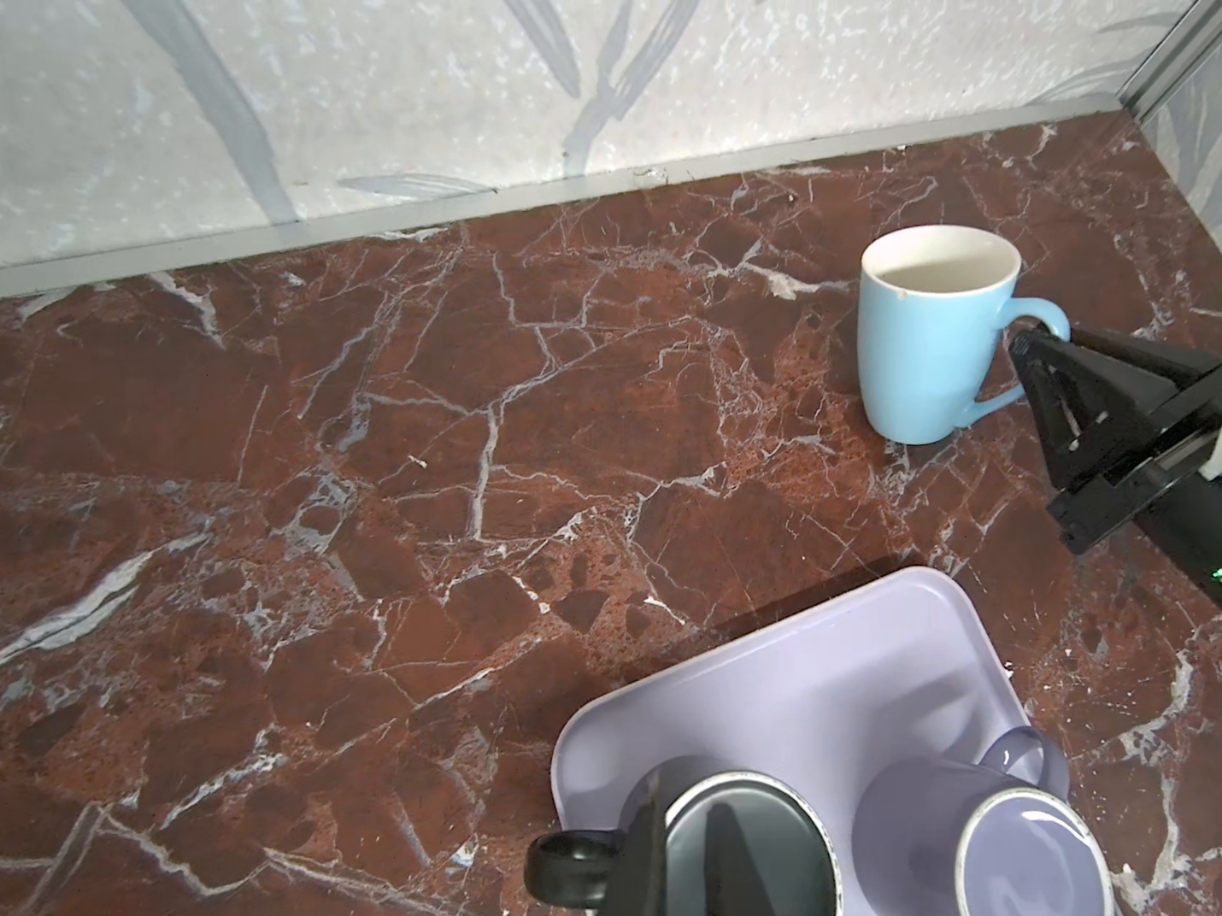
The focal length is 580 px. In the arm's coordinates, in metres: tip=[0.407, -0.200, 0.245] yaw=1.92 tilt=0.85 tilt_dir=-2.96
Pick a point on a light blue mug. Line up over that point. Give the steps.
Light blue mug: pixel (937, 272)
Going straight down, the gripper lands at: (607, 773)
Error right in the picture ~ 0.180 m
Error up in the picture ~ 0.259 m
Picture right, in the arm's axes = (cos(yaw), sin(yaw)) = (cos(1.92), sin(1.92)) = (-0.342, 0.940)
Picture up, in the arm's axes = (-sin(yaw), cos(yaw)) = (-0.940, -0.342)
Move = error right * picture right + error up * picture up = 0.180 * (-0.342, 0.940) + 0.259 * (-0.940, -0.342) = (-0.305, 0.081) m
New position = tip + move = (0.407, -0.200) + (-0.305, 0.081) = (0.102, -0.119) m
Distance to move = sqrt((-0.305)**2 + 0.081**2) = 0.316 m
Lined up before the move (within 0.02 m)? 0.316 >= 0.02, so no
